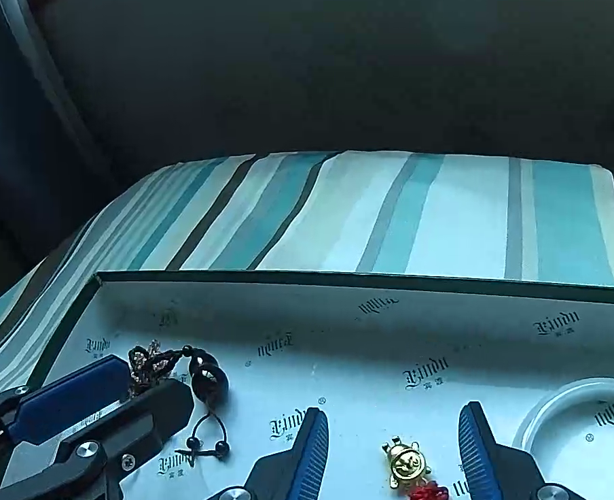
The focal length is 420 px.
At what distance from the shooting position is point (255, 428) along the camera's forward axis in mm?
164

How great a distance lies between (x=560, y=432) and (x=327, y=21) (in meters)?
0.508

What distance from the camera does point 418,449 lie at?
13.2 cm

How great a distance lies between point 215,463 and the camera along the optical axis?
157 millimetres

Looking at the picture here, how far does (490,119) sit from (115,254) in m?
0.451

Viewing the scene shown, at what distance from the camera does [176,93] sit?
64.0 cm

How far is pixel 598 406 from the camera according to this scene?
11.7 cm

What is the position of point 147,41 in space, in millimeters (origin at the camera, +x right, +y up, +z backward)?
(-272, 342, -584)

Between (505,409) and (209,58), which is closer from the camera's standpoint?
(505,409)

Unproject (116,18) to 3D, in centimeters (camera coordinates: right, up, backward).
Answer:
(-33.5, 39.2, -56.6)

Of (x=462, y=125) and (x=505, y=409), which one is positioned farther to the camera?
(x=462, y=125)

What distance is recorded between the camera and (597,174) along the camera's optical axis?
233mm

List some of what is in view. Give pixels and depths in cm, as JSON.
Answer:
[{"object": "shallow box", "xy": [423, 295], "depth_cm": 15.3}]

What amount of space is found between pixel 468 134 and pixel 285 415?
46.0 cm

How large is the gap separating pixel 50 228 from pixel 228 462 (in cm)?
69.5

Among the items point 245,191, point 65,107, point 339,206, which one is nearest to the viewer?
point 339,206

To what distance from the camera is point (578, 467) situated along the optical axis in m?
0.105

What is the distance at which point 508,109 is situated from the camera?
45.5 cm
